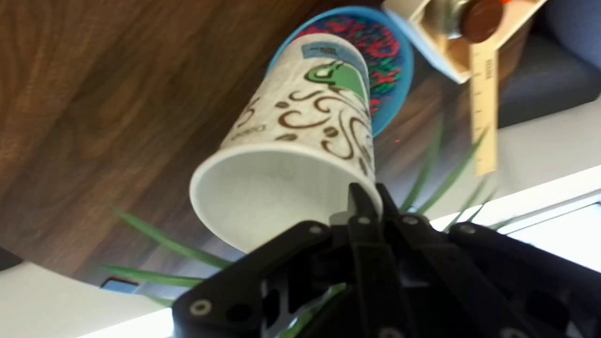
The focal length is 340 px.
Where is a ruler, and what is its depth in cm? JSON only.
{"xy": [482, 50], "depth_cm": 40.2}
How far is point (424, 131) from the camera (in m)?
0.542
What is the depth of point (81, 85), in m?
0.355
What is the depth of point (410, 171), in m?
0.593
